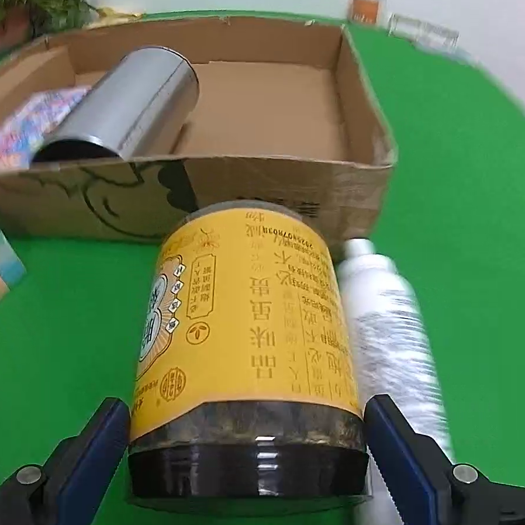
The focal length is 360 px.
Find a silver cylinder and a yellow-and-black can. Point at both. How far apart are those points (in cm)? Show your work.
Silver cylinder: at (136, 109), depth ~ 22.8 cm
Yellow-and-black can: at (247, 420), depth ~ 9.1 cm
Gap across the image ~ 18.8 cm
Depth gap = 22.8 - 9.1 = 13.7 cm
Straight-line distance = sqrt(gap across the image**2 + depth gap**2) = sqrt(18.8**2 + 13.7**2) = 23.3 cm
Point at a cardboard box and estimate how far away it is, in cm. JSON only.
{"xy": [286, 124], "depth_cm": 35.0}
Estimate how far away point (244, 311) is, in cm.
11.4
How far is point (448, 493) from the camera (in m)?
0.065
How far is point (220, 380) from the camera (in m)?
0.100
